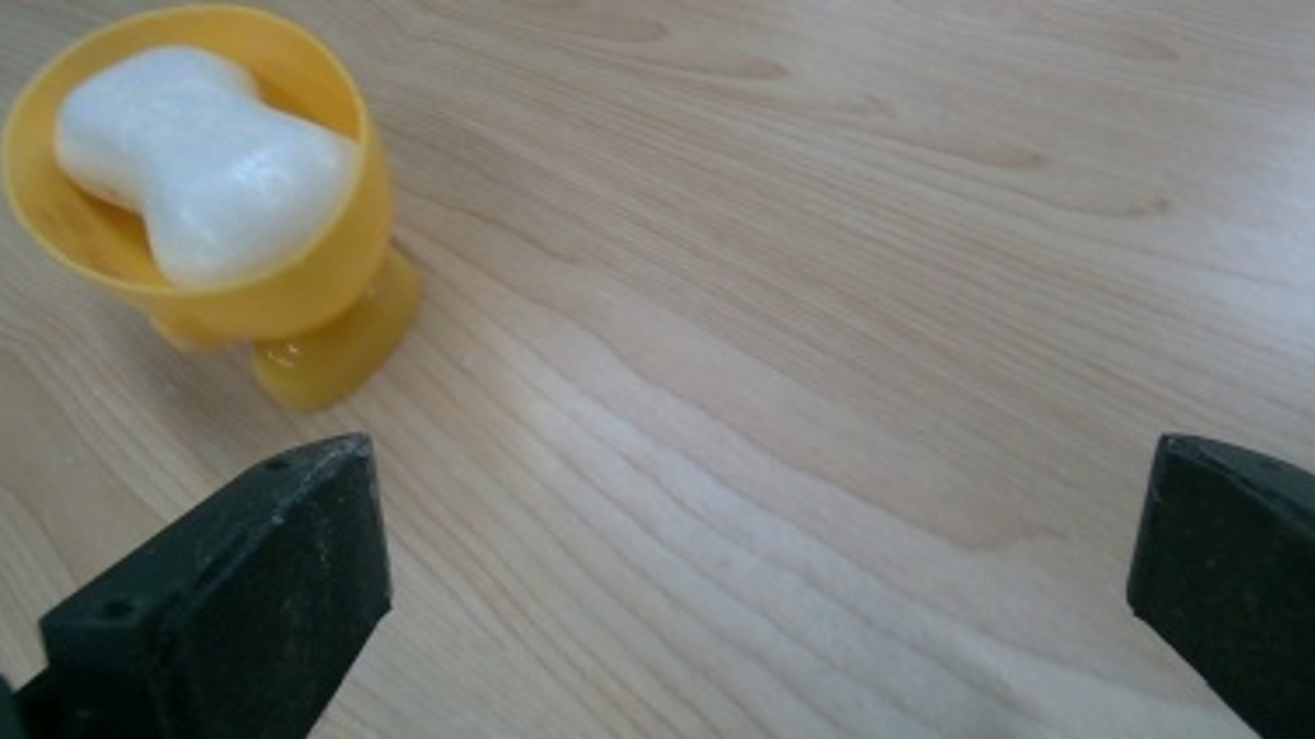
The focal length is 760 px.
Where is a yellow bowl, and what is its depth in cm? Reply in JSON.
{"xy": [319, 308], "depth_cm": 17.0}
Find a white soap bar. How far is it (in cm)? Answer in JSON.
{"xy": [231, 172], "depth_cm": 16.1}
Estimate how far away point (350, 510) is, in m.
0.084
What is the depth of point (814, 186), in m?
0.209
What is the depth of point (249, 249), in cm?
15.7
